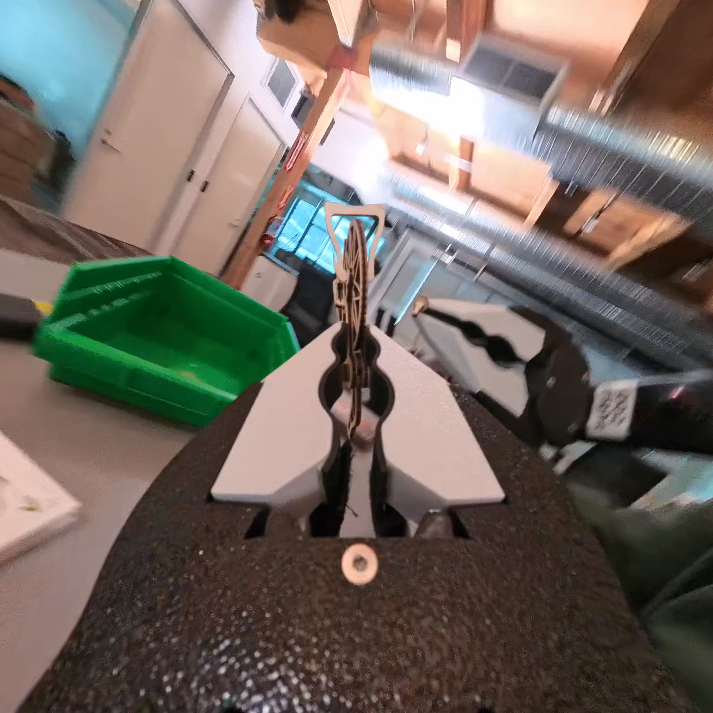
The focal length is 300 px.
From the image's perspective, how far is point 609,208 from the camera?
143.20 inches

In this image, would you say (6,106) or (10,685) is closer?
(10,685)

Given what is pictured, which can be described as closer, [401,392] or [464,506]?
[464,506]

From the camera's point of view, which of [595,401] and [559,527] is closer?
[559,527]

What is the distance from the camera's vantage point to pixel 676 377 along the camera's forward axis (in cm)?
17.7

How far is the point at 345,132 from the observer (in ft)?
15.320

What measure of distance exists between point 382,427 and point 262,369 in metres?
0.428

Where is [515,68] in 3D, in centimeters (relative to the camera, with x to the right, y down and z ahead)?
(109.1, -197.5, 205.2)

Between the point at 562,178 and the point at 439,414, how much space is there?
138.61 inches

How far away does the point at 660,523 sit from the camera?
0.969 ft

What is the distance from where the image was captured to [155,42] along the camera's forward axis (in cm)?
288.9

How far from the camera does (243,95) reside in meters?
3.773

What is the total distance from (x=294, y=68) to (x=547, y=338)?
18.377 ft

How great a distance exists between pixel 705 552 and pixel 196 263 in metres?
5.442

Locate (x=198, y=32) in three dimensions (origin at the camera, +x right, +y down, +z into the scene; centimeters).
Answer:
(-164.0, -335.5, 309.7)

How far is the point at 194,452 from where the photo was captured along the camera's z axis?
0.073 m

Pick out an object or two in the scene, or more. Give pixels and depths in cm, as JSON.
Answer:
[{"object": "green plastic bin", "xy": [154, 331], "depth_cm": 44.2}, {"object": "grey table", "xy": [76, 443], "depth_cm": 21.9}, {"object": "wooden bicycle model", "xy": [352, 277], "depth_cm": 14.6}]

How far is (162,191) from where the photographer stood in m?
3.687
